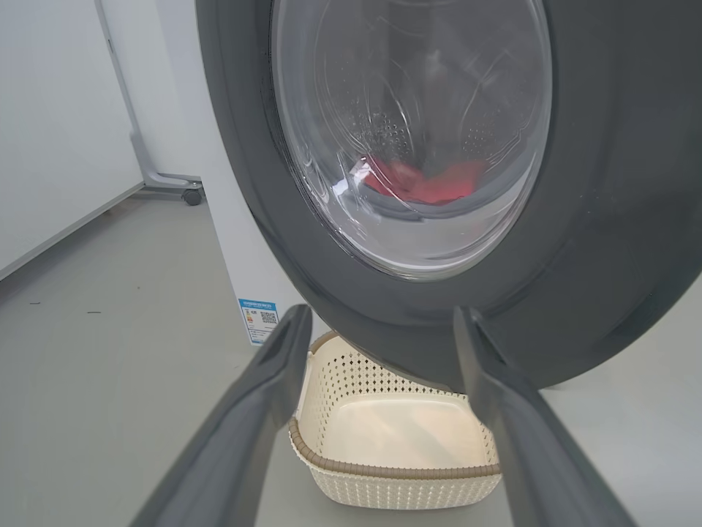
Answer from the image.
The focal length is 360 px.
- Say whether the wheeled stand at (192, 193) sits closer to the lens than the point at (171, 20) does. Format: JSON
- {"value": false}
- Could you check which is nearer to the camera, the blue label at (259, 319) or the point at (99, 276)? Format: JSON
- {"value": "blue label at (259, 319)"}
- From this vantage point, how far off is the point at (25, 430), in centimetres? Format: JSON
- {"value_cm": 59.0}
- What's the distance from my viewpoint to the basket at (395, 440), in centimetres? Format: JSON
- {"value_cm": 53.6}
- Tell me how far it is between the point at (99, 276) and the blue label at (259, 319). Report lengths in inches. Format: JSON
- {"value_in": 22.8}
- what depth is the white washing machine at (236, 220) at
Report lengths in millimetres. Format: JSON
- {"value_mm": 546}
